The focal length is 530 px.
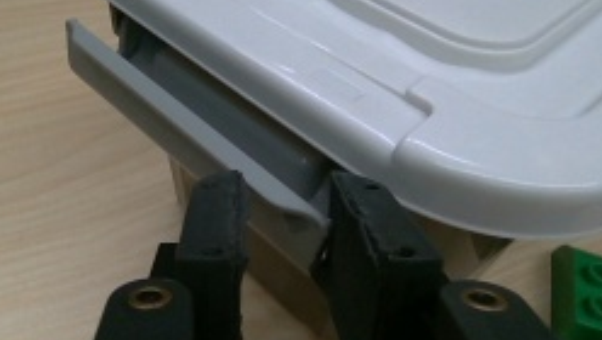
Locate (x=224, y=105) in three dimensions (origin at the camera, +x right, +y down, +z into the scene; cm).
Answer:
(-2.0, -1.7, 13.8)

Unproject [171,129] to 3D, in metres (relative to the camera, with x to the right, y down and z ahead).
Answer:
(-0.032, -0.010, 0.127)

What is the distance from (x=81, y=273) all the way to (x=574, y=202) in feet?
0.609

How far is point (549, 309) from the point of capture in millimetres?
240

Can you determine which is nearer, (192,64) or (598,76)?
(598,76)

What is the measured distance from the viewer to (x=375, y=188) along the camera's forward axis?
98 mm

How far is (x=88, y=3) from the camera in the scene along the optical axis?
0.353 m

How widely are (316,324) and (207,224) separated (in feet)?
0.462

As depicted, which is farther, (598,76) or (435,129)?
(598,76)

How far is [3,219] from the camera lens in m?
0.229

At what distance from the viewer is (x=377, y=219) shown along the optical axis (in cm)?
8.7

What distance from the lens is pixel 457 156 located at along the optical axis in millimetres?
98

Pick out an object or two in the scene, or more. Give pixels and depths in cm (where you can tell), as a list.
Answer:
- white lid (457,35): 12.6 cm
- grey latch (212,125)

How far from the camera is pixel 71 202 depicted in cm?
24.0

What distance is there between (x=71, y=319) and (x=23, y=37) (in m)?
0.204

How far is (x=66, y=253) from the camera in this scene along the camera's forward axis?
8.73 inches

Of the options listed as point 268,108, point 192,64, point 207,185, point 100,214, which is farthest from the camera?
point 100,214

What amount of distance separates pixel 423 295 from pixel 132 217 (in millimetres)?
189
